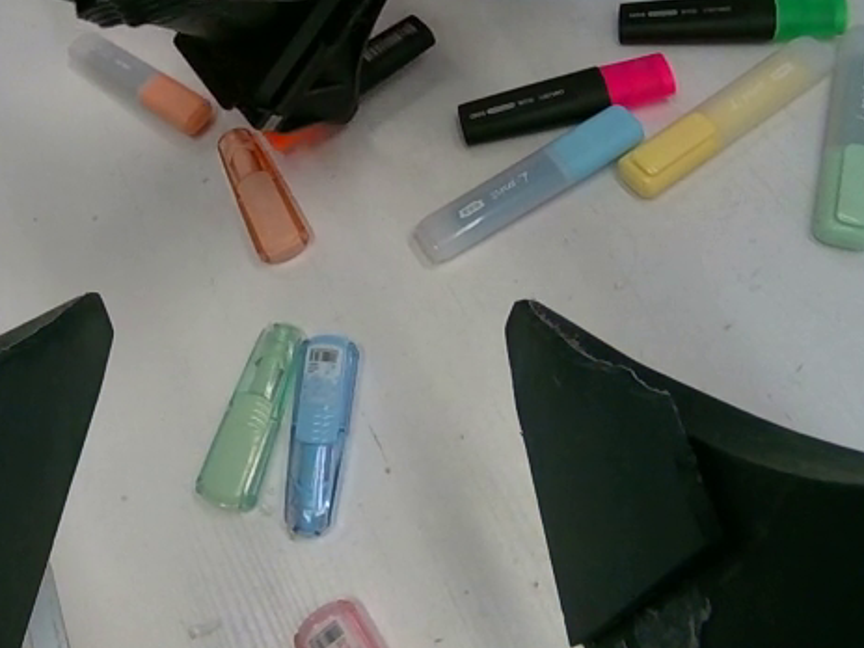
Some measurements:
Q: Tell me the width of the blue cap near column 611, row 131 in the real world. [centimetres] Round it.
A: Close to 2 cm.
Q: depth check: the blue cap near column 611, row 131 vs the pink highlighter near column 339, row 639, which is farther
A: The blue cap is farther.
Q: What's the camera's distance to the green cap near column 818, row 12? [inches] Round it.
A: Roughly 14 in.
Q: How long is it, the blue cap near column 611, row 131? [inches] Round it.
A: My estimate is 2 in.
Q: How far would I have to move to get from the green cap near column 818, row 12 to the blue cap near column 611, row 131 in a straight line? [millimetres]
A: Roughly 121 mm in a straight line.
